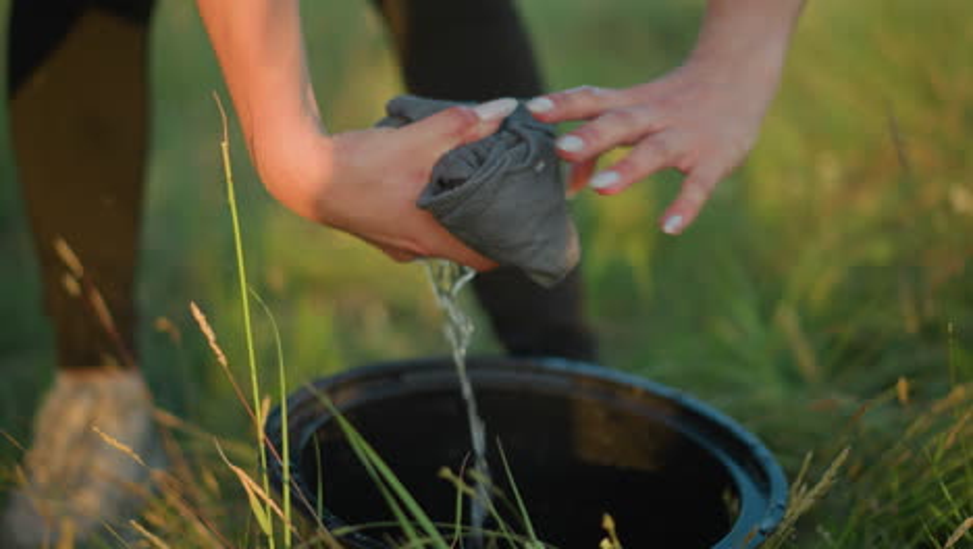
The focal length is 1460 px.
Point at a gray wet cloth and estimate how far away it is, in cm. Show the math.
Pixel: (502, 192)
Edges: (406, 96), (572, 267)
Span in the image = √((572 - 406)² + (267 - 96)²) = 238 px
True span ≈ 12.3 cm
Depth = focal length · true span / span in the image = 1460 · 12.3 / 238 = 75.5 cm
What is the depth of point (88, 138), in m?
0.970
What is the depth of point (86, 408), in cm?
99.6
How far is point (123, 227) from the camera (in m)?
0.994
